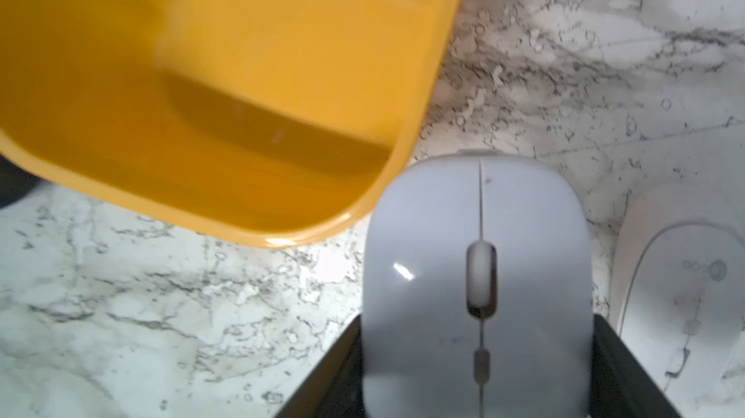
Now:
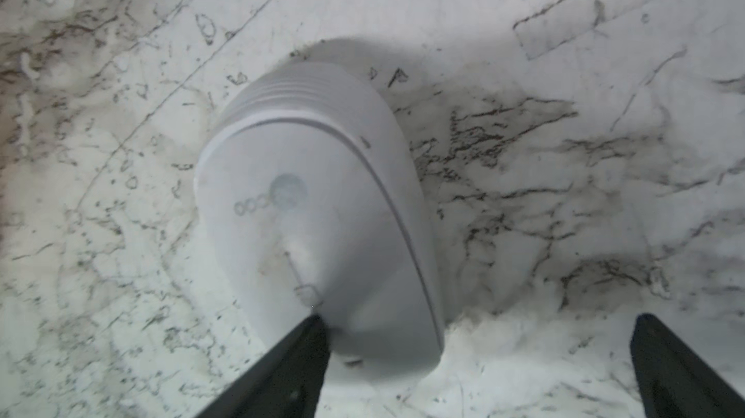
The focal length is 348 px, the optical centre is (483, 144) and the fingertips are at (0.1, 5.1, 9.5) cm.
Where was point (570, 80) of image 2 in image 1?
out of view
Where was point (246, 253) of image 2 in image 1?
[672, 287]
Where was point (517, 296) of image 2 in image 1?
[737, 372]
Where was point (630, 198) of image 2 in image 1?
out of view
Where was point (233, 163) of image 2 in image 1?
[694, 239]
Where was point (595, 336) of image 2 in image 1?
out of view
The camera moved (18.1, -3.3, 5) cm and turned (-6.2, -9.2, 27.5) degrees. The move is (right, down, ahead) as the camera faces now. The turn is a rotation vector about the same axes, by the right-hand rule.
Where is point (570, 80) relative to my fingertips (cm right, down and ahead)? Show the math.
Same point in image 1: out of view, so can't triangulate
Depth by eye ≈ 10.3 cm
Right of the camera = (x − centre x) × depth ÷ focal length = (570 − 483) × 10.3 ÷ 348 = 2.6 cm
Down from the camera = (y − centre y) × depth ÷ focal length = (80 − 144) × 10.3 ÷ 348 = -1.9 cm
Offset = (right, down, depth) − fingertips = (2.6, -1.9, 10.3) − (0.1, 5.1, 9.5) = (2.5, -7.0, 0.8) cm
Between the fingers? no
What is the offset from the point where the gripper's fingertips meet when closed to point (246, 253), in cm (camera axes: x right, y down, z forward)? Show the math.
Same point in image 1: (672, 287)
Lens distortion: small
Without the rotation = (672, 287) rotated by (6.2, 9.2, -27.5) degrees = (787, 135)
Disparity in x = 787 − 246 = 541 px
Pixels from centre = 787 − 483 = 304 px
Depth = (focal length × move right − pixels from centre × move ahead) ÷ disparity = (348 × 18.1 − 304 × 5) ÷ 541 = (6298.8 − 1520) ÷ 541 = 4778.8 ÷ 541 = 8.8 cm
Right of the camera ≈ -6.0 cm
Down from the camera ≈ 2.6 cm
Offset = (right, down, depth) − fingertips = (-6.0, 2.6, 8.8) − (0.1, 5.1, 9.5) = (-6.1, -2.5, -0.7) cm
Between the fingers? no
